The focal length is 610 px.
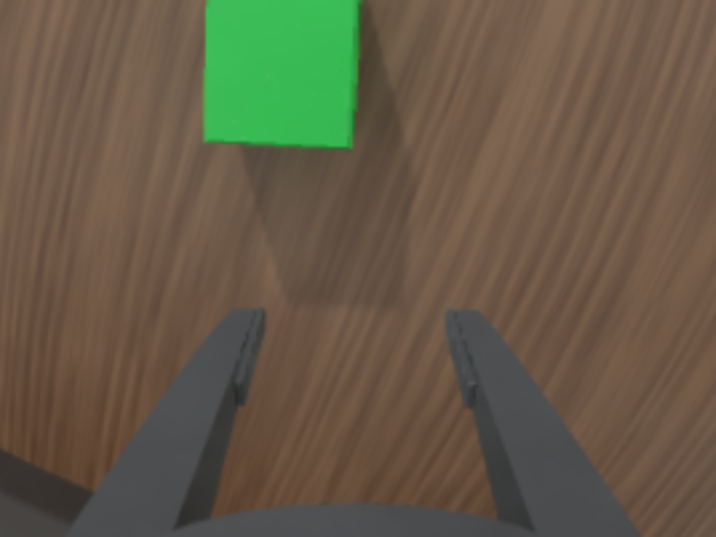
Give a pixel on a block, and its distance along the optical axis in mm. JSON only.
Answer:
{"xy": [281, 57], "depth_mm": 186}

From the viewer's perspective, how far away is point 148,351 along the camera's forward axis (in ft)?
0.937

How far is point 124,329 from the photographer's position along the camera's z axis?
0.923 feet

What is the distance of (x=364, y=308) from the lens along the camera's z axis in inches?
10.68

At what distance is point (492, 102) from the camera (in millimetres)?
232

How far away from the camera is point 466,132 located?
23.8 cm

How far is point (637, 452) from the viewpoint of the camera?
307mm

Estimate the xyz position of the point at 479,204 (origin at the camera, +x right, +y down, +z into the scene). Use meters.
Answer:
(0.051, -0.026, 0.250)

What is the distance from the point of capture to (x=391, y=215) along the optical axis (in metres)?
0.253

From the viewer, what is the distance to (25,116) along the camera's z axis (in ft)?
0.785

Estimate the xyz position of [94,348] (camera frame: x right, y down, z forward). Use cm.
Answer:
(-13.2, 4.4, 28.7)
